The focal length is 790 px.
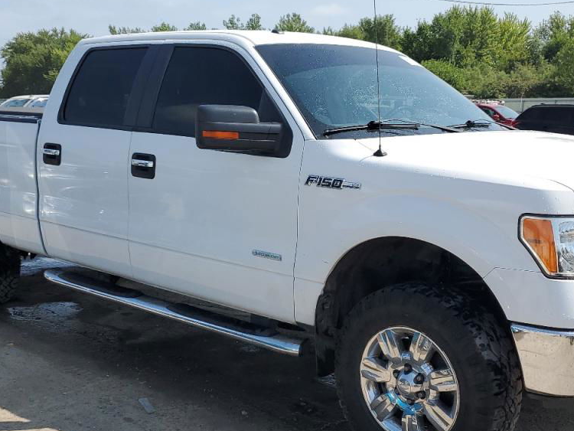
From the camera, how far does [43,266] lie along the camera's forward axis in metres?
8.30

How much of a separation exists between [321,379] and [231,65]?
2052 millimetres

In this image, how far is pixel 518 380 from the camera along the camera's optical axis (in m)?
3.26

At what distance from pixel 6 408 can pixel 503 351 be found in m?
2.85

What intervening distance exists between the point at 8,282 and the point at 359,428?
149 inches

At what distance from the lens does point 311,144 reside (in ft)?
12.8

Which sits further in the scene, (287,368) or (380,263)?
(287,368)

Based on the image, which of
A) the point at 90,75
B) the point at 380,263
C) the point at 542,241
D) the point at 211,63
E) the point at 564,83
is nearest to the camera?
the point at 542,241

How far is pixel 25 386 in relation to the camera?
15.9ft

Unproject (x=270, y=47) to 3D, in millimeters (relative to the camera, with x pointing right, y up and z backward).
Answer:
(-91, 950, -4485)

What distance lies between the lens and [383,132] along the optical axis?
410 centimetres

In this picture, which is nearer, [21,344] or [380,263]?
[380,263]

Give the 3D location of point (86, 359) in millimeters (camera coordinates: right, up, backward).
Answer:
(-1372, -985, -5391)

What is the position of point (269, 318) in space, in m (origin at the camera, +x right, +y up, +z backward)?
(-0.09, -0.57, -4.28)

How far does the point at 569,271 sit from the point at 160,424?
236 cm

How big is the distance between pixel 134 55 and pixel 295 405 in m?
2.48

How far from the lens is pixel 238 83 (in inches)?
175

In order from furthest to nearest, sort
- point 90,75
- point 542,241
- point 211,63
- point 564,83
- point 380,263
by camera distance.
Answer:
1. point 564,83
2. point 90,75
3. point 211,63
4. point 380,263
5. point 542,241

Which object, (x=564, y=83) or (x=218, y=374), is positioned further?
(x=564, y=83)

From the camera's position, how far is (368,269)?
12.8 feet

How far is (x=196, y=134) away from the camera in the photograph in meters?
4.09

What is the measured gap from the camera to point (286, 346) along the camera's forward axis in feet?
13.1

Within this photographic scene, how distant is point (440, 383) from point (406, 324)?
0.97ft
